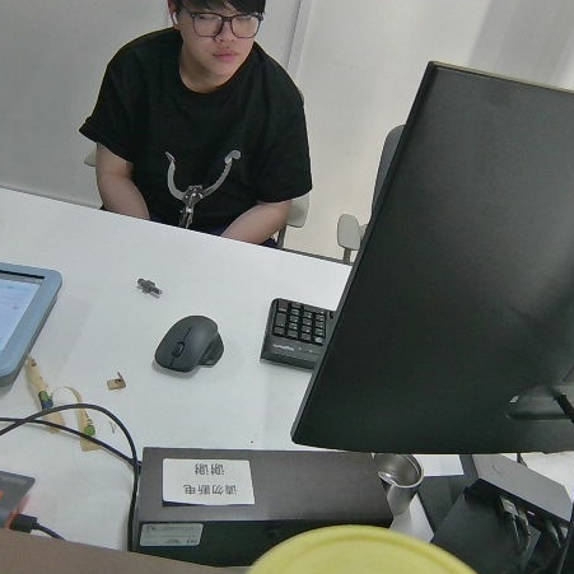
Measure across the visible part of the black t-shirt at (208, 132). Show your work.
Physical size: about 45.3 cm
Opposite edges: (132, 41), (265, 200)
Size in pixels = sqrt((265 - 132)^2 + (200 - 41)^2) = 207 px
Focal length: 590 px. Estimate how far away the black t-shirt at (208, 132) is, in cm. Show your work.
Depth = focal length * physical size / size in pixels = 590 * 45.3 / 207 = 129.1 cm
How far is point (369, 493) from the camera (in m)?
0.556
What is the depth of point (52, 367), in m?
0.695
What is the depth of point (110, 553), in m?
0.412
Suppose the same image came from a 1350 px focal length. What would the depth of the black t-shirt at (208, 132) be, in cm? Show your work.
Depth = focal length * physical size / size in pixels = 1350 * 45.3 / 207 = 295.4 cm
